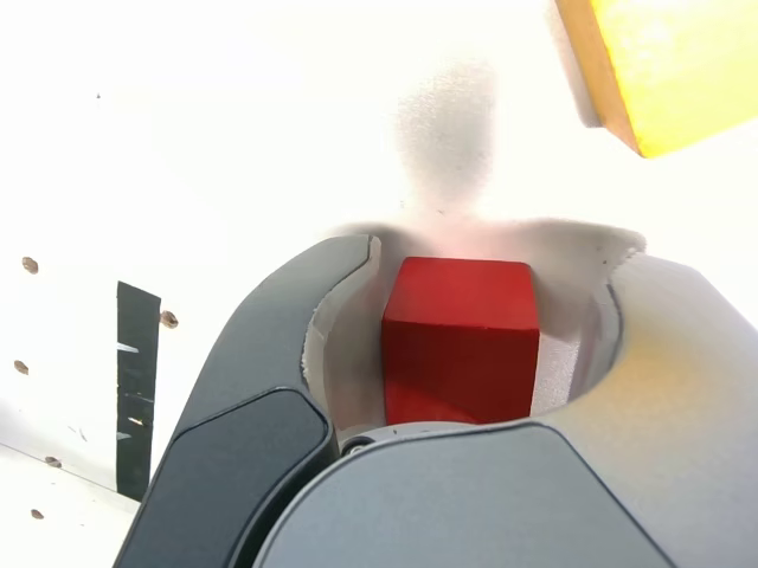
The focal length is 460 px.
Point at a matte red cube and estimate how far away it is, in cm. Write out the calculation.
Position in the image: (458, 343)
Opposite edges: (381, 340), (539, 340)
Apparent size = 539 - 381 = 158 px
True size ≈ 3.9 cm
Depth = focal length · true size / apparent size = 460 · 3.9 / 158 = 11.4 cm
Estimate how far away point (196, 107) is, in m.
0.148
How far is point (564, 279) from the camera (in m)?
0.148
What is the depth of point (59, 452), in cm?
25.8
